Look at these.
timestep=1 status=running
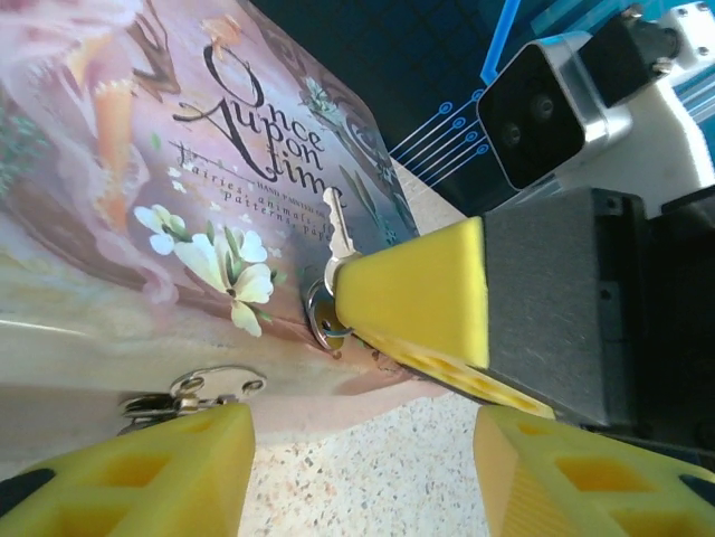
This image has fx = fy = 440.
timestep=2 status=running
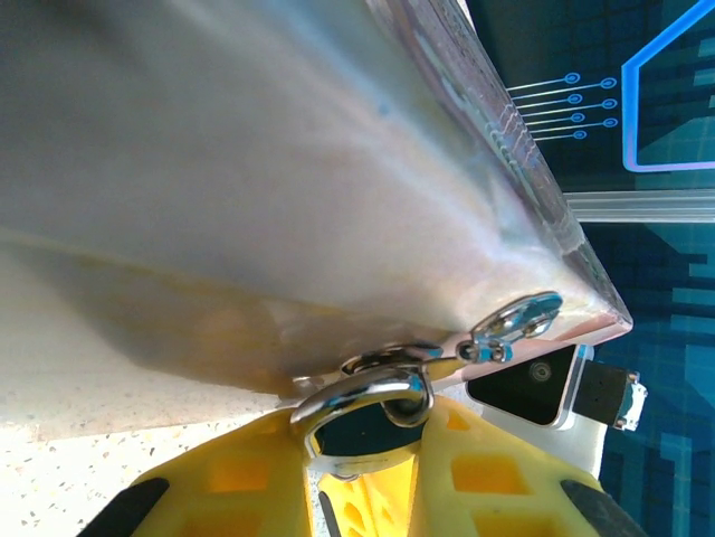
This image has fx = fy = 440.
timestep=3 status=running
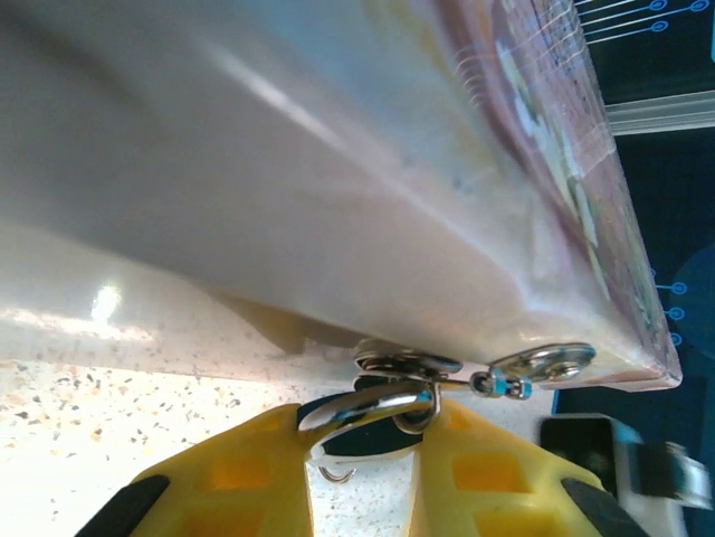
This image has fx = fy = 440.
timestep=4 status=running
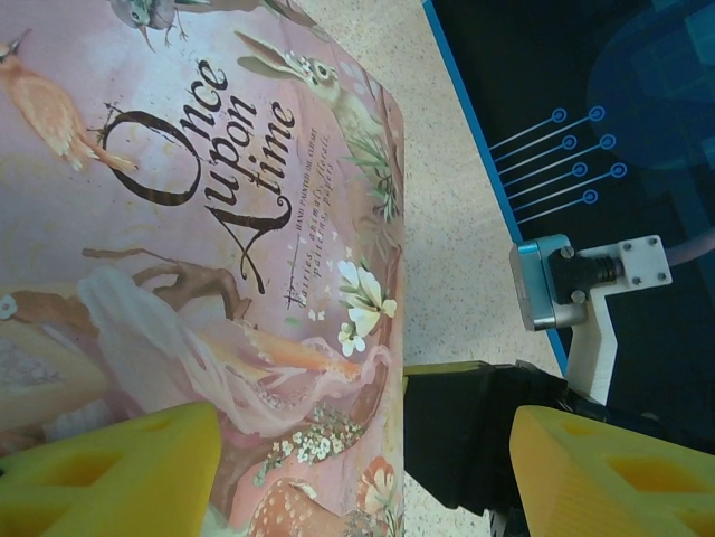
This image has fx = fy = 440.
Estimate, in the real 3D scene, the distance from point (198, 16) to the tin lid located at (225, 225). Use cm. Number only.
7.2
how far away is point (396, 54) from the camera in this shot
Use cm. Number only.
45.8
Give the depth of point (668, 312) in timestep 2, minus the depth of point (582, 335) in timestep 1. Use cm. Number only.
55.1
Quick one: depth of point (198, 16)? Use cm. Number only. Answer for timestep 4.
14.0
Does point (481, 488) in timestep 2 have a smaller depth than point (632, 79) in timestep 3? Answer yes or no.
yes
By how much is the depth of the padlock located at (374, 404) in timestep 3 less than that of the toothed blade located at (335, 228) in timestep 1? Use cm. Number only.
4.6
